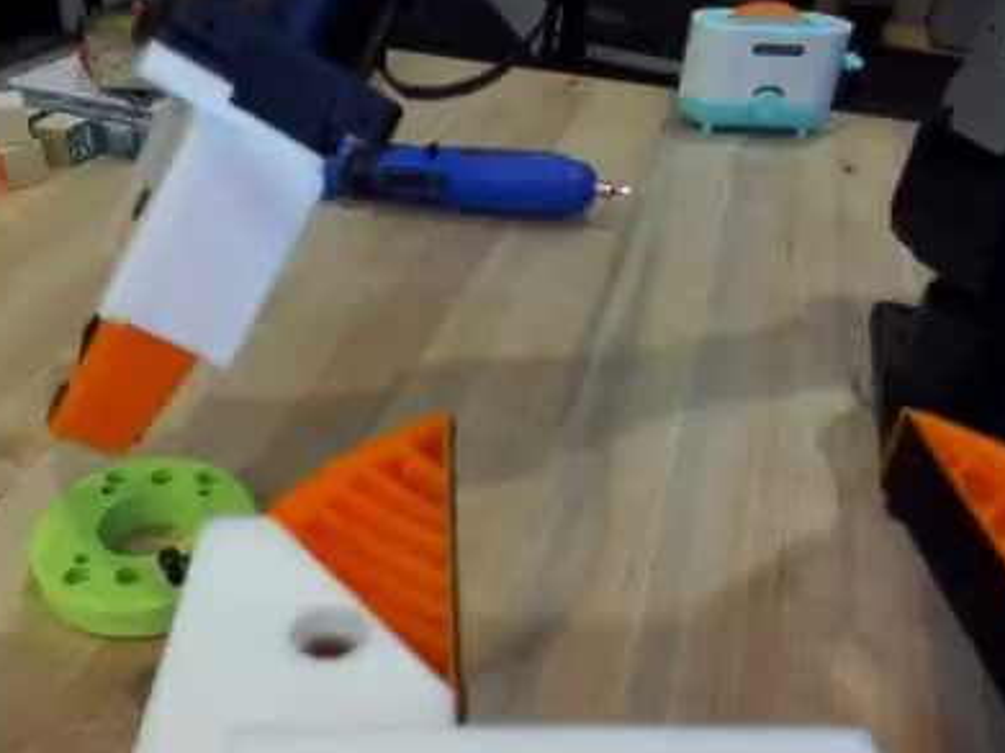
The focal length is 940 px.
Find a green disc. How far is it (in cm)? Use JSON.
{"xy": [137, 507], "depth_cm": 39.5}
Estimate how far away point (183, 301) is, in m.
0.251
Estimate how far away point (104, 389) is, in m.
0.258
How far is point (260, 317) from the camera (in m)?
0.544
